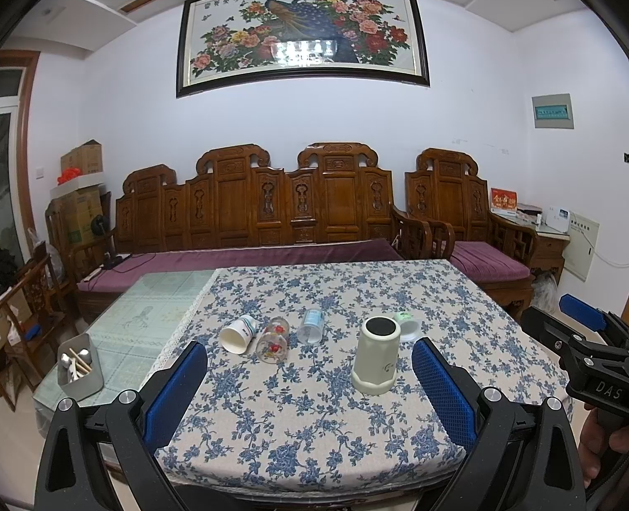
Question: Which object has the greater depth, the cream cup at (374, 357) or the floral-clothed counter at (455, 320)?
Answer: floral-clothed counter

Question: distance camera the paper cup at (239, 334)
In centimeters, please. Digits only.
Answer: 53.0

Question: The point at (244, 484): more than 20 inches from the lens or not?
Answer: no

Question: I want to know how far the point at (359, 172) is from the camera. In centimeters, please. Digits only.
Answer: 161.6

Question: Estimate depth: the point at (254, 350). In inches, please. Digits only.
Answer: 22.1

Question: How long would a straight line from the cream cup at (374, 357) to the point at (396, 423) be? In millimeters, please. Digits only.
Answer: 132

